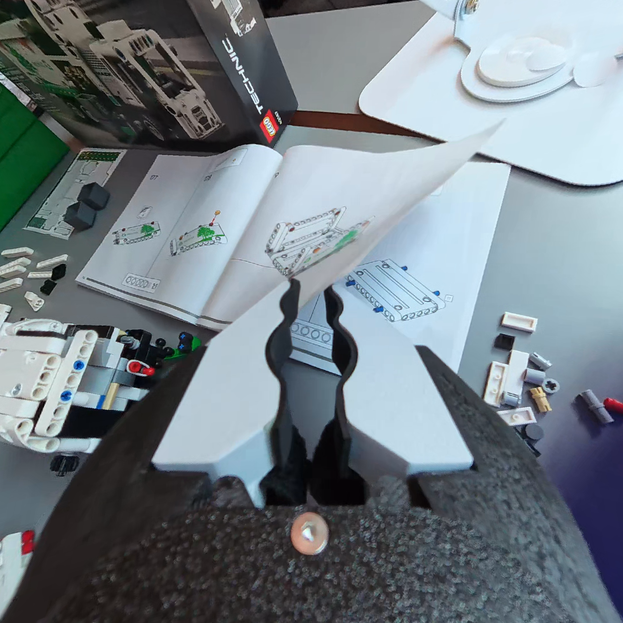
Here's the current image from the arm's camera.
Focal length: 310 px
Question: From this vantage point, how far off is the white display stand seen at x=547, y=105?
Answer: 22.3 centimetres

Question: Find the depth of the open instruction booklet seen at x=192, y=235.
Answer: 28.5 centimetres

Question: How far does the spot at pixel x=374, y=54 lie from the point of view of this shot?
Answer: 32.2 centimetres

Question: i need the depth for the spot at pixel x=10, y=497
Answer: 26.2 centimetres

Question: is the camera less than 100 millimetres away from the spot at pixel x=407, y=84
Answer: no

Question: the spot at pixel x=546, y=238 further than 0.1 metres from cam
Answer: yes

